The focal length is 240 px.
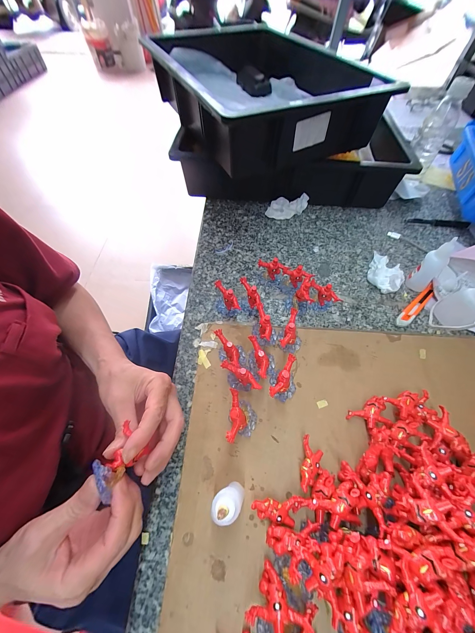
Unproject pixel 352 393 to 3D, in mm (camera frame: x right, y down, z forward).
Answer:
(143, 96, 299)

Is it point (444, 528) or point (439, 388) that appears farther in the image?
point (439, 388)

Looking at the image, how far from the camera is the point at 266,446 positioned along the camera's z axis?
0.879 ft

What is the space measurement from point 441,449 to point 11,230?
0.51m

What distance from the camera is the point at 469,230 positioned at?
1.549ft

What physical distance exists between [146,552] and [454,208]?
2.558 ft

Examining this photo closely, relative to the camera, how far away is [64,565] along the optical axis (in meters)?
0.17

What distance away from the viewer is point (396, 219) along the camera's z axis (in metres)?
0.49

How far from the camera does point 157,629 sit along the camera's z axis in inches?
7.89

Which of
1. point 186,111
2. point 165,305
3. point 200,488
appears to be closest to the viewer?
point 200,488

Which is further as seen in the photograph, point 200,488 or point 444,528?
point 200,488

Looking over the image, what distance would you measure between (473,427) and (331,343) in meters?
0.18

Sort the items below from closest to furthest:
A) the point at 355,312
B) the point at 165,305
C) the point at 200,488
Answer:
the point at 200,488
the point at 355,312
the point at 165,305

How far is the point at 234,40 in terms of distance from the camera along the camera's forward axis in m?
0.53

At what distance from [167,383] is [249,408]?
102mm

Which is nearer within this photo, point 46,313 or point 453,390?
point 46,313

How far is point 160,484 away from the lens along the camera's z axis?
253 mm

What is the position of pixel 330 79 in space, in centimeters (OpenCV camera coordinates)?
(17.7, -45.1, 45.5)

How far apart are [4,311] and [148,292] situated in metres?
1.14

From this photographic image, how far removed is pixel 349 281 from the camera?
402mm

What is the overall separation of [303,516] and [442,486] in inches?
5.04

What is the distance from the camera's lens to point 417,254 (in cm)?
44.1

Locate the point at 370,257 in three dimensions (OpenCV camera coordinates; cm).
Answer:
(24.0, -10.6, 43.1)
